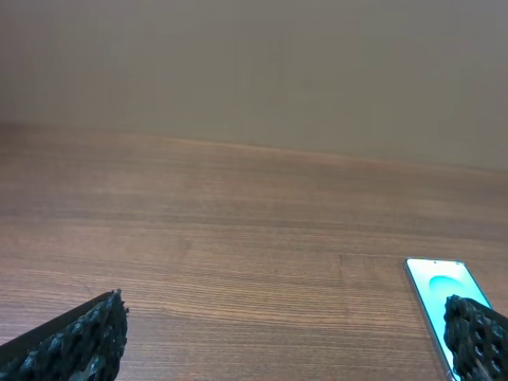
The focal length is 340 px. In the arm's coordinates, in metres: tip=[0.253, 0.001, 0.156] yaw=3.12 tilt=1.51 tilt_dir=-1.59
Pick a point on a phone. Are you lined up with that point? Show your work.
Phone: pixel (441, 278)
Going straight down, the gripper lands: below the image
Error right in the image ≈ 0.176 m
Error up in the image ≈ 0.205 m
Image right, in the arm's axes = (cos(yaw), sin(yaw)) = (cos(3.12), sin(3.12)) = (-1.000, 0.022)
Image up, in the arm's axes = (-sin(yaw), cos(yaw)) = (-0.022, -1.000)
Move = error right × image right + error up × image up = 0.176 × (-1.000, 0.022) + 0.205 × (-0.022, -1.000) = (-0.181, -0.201) m
Target = tip + move = (0.253, 0.001) + (-0.181, -0.201) = (0.072, -0.200) m
Distance to move = √((-0.181)² + (-0.201)²) = 0.270 m
Lined up (within 0.02 m)? 0.270 ≥ 0.02, so no
